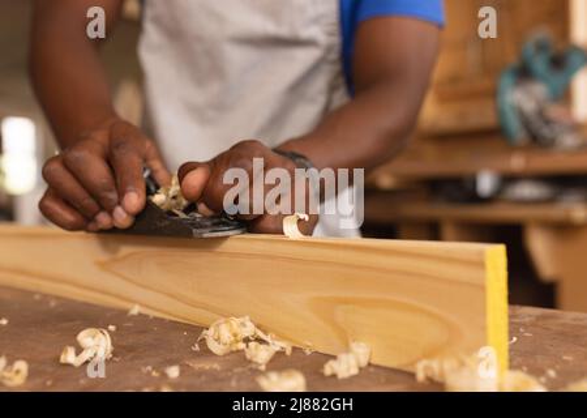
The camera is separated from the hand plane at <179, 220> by 41.6 in.
